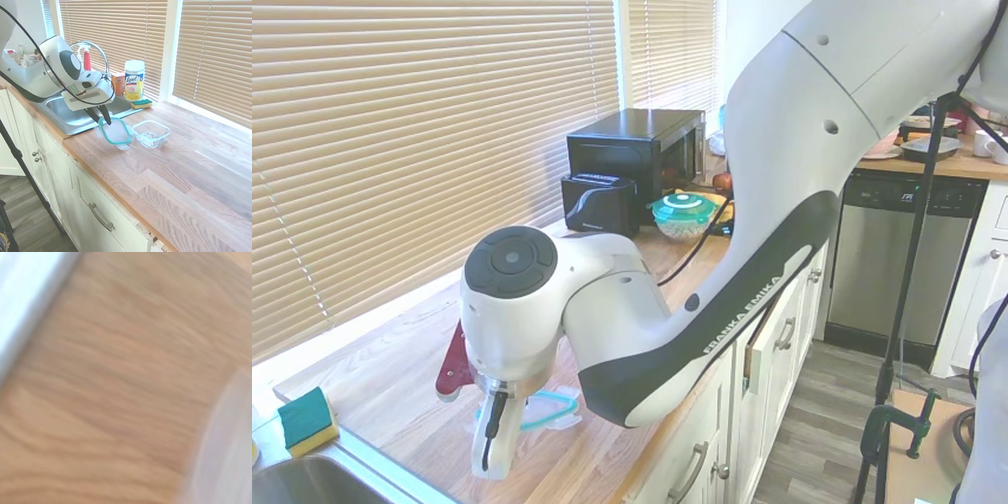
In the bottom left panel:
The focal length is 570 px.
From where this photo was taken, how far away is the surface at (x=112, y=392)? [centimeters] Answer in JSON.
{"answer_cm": 22.0}
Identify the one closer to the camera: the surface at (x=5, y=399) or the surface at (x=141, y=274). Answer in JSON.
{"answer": "surface at (x=5, y=399)"}
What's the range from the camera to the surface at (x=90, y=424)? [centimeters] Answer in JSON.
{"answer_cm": 21.3}
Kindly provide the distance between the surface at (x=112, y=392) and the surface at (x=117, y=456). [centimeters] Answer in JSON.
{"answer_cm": 2.5}
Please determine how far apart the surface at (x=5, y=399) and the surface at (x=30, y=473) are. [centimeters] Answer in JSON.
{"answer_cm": 2.7}
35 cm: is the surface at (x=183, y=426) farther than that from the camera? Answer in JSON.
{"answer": false}
